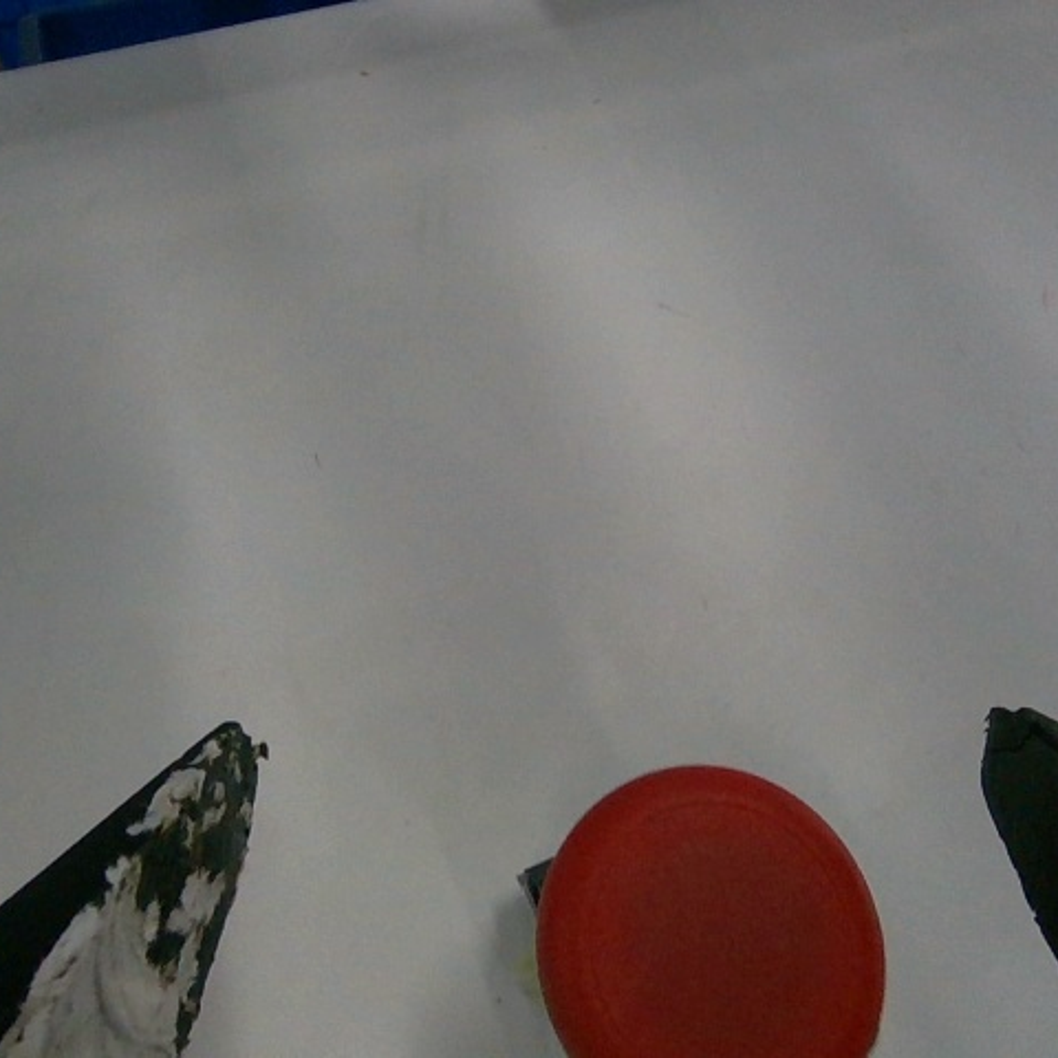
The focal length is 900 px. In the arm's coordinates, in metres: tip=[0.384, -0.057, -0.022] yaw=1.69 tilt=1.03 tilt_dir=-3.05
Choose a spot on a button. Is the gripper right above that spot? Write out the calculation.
Button: at (708, 918)
Going straight down, the gripper lands at: (628, 756)
Gap right in the picture ≈ 0.008 m
Gap up in the picture ≈ -0.017 m
Picture right, in the arm's axes = (cos(yaw), sin(yaw)) = (cos(1.69), sin(1.69)) = (-0.119, 0.993)
Picture up, in the arm's axes = (-sin(yaw), cos(yaw)) = (-0.993, -0.119)
Move = gap right × picture right + gap up × picture up = 0.008 × (-0.119, 0.993) + (-0.017) × (-0.993, -0.119) = (0.016, 0.010) m
New position = tip + move = (0.384, -0.057) + (0.016, 0.010) = (0.400, -0.047) m
Length of the move = √(0.016² + 0.010²) = 0.019 m
Lined up (within 0.02 m)? 0.019 < 0.02, so yes
